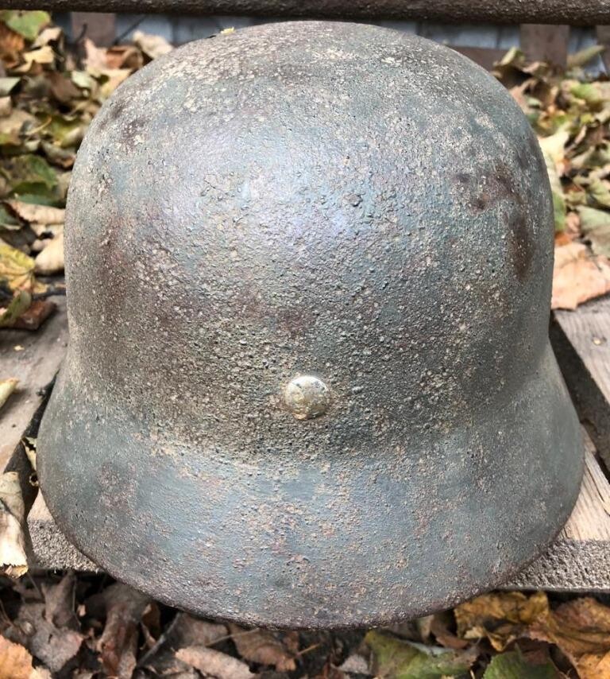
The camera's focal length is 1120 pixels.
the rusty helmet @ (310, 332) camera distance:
433mm
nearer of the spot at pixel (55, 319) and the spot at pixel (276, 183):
the spot at pixel (276, 183)
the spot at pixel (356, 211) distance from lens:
425mm
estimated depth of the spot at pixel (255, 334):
435mm
